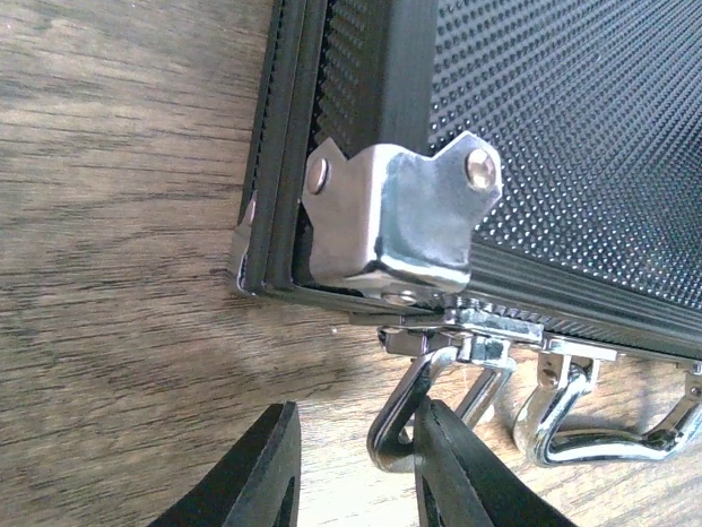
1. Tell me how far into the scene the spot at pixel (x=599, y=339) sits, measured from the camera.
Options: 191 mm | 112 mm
112 mm
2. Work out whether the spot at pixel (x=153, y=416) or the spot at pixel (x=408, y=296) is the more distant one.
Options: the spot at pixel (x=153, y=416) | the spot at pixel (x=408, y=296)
the spot at pixel (x=153, y=416)
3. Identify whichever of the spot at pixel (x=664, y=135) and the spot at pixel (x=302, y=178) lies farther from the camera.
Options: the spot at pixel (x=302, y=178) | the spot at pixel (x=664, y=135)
the spot at pixel (x=664, y=135)
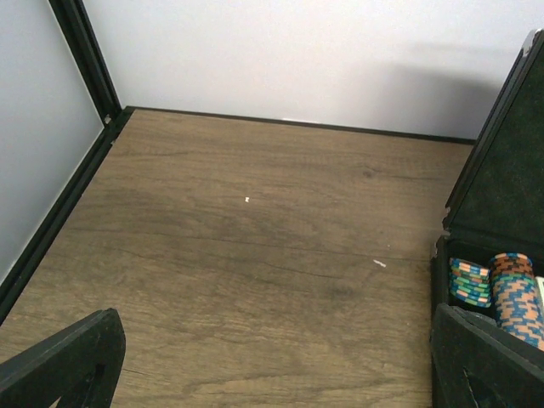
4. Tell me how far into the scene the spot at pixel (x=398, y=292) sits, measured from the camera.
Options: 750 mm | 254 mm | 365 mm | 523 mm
365 mm
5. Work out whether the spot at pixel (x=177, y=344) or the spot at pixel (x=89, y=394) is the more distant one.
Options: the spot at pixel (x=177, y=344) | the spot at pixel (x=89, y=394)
the spot at pixel (x=177, y=344)
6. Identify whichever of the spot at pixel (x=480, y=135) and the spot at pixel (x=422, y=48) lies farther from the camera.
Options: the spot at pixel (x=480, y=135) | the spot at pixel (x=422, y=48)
the spot at pixel (x=422, y=48)
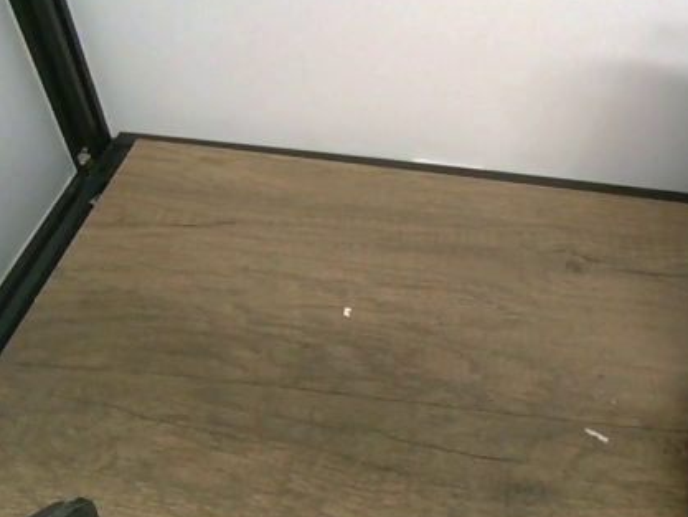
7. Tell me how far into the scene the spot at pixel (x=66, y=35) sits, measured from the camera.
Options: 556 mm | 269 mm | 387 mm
556 mm
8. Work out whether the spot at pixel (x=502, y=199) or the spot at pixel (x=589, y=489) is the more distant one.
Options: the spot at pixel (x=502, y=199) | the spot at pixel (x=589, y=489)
the spot at pixel (x=502, y=199)
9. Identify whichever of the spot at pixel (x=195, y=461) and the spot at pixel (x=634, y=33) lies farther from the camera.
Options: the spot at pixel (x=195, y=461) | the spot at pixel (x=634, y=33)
the spot at pixel (x=634, y=33)
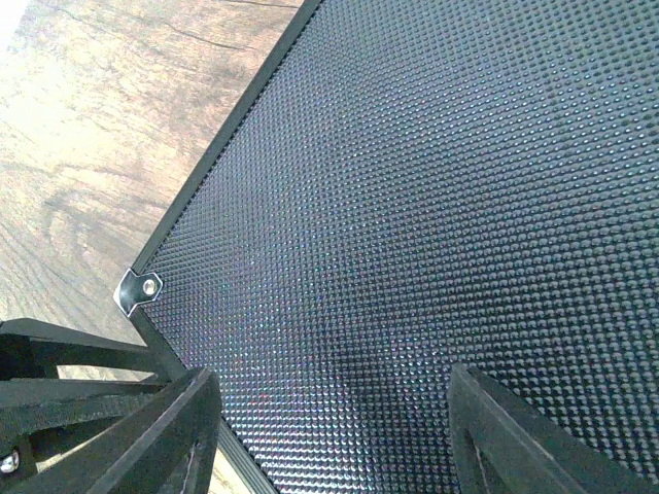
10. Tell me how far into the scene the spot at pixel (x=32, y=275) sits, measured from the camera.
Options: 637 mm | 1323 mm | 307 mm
307 mm
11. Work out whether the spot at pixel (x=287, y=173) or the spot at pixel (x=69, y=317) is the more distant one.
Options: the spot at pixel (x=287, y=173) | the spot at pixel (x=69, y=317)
the spot at pixel (x=69, y=317)
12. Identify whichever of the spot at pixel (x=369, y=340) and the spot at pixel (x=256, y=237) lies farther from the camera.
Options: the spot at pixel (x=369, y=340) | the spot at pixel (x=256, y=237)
the spot at pixel (x=256, y=237)
